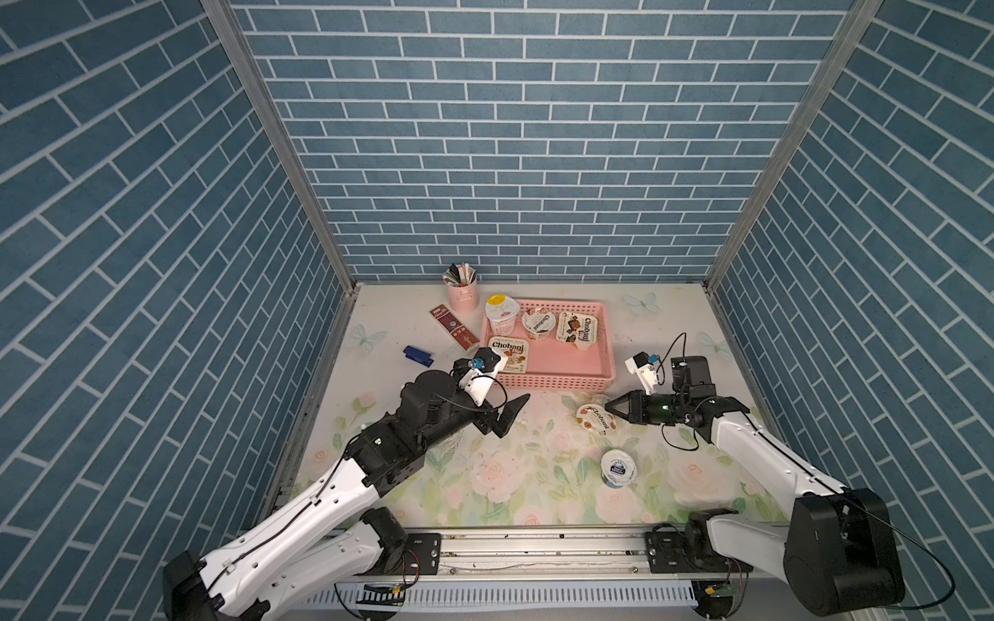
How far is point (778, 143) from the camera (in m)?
0.92
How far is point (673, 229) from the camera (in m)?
1.11
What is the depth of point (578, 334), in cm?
104.9
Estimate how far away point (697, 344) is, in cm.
110.0
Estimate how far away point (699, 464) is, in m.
0.87
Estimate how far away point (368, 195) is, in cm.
102.5
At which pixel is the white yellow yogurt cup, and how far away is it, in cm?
(502, 310), 102.6 cm
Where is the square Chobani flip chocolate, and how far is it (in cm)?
(572, 326), 106.6 cm
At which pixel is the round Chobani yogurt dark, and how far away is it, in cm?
(537, 323), 105.9 cm
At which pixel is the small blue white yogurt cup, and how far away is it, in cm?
(618, 468), 80.8 cm
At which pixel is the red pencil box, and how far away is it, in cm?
(458, 330), 109.3 cm
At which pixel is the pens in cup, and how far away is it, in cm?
(455, 275), 111.4 cm
